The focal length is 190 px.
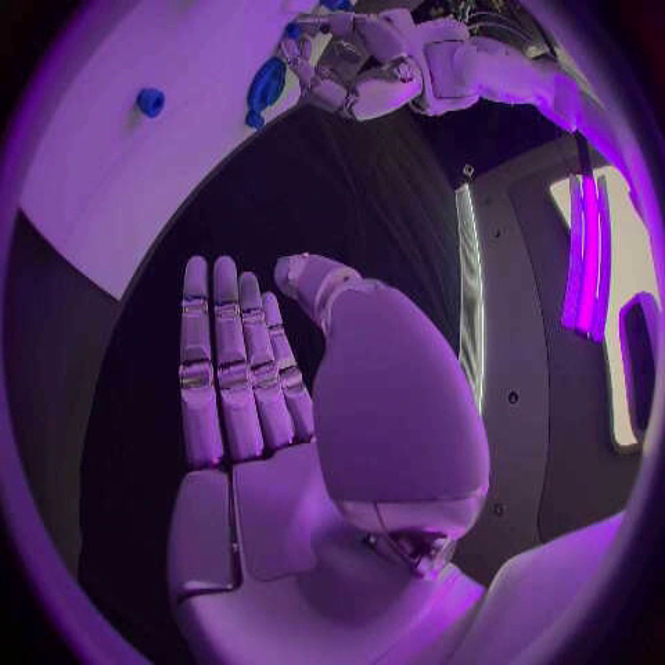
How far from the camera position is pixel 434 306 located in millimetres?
1233

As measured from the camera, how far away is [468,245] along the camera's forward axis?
176.3 centimetres

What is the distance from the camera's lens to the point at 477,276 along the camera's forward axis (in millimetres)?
1645

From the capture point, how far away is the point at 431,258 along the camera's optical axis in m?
1.231

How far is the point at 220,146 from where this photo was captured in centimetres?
17.0

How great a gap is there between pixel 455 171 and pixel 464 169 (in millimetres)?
141

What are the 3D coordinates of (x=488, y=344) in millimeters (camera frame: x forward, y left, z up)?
(1398, -1516, -97)

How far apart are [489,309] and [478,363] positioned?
1.489 feet

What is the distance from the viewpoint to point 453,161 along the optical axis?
1.739m

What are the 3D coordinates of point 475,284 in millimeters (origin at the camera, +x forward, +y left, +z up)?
(1633, -1588, 404)

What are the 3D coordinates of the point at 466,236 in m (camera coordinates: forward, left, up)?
(1.801, -1.666, 0.923)

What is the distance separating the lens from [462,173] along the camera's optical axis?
6.013 ft

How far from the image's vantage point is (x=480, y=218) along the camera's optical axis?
1.700 metres

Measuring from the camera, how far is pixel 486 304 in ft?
4.903
